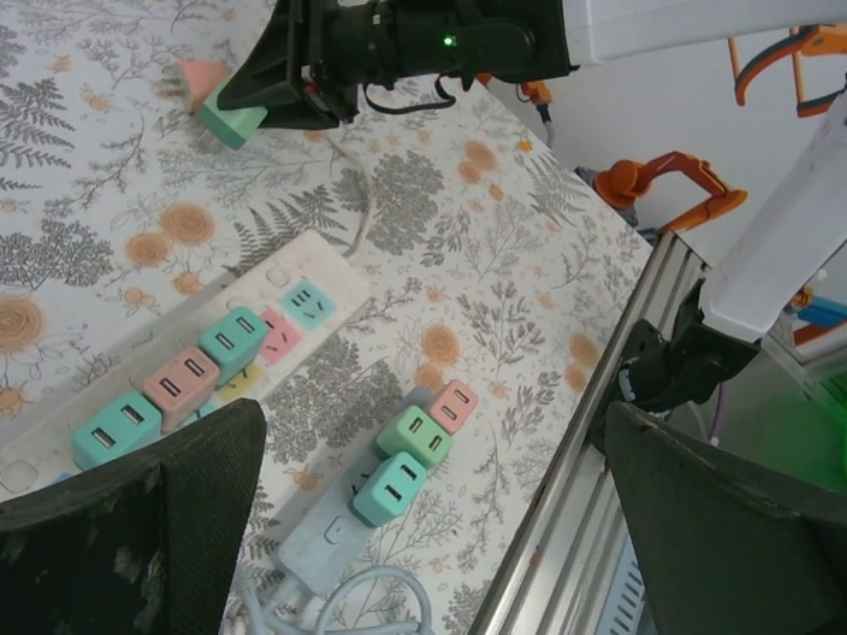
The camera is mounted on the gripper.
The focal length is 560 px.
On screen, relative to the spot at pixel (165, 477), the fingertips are higher.
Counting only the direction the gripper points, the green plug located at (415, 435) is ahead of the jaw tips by 108mm.
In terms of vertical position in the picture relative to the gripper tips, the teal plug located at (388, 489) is further down.
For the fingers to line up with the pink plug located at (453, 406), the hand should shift 15mm right.
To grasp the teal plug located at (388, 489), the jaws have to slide left.
